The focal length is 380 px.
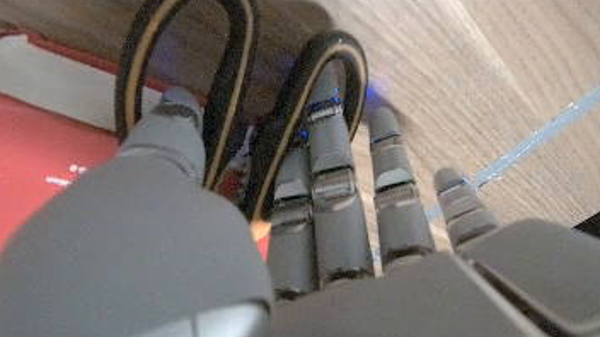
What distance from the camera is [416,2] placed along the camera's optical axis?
157 mm

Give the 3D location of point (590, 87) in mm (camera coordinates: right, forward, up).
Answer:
(170, 229, 43)

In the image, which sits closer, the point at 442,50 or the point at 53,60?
the point at 53,60

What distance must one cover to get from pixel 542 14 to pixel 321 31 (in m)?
0.11

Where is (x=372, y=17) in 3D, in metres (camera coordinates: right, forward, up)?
(0.029, 0.157, 0.056)

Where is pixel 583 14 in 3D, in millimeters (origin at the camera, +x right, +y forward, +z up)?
(135, 188, 67)

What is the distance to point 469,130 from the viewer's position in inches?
8.85

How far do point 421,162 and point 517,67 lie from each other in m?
0.07

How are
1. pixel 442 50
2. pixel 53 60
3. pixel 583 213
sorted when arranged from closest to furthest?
pixel 53 60 < pixel 442 50 < pixel 583 213

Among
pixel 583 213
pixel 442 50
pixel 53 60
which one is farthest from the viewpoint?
pixel 583 213

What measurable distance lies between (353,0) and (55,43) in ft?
0.35

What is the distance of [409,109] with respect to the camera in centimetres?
19.9

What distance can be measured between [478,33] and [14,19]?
181 millimetres

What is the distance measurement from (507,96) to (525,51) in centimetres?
2.6

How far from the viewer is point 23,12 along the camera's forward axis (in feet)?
0.39

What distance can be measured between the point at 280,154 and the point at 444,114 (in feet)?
0.37

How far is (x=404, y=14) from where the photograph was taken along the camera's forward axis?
160 millimetres

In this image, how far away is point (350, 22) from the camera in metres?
0.15

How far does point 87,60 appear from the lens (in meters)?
0.13

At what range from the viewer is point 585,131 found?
0.26 m

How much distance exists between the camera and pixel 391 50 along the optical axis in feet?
0.56
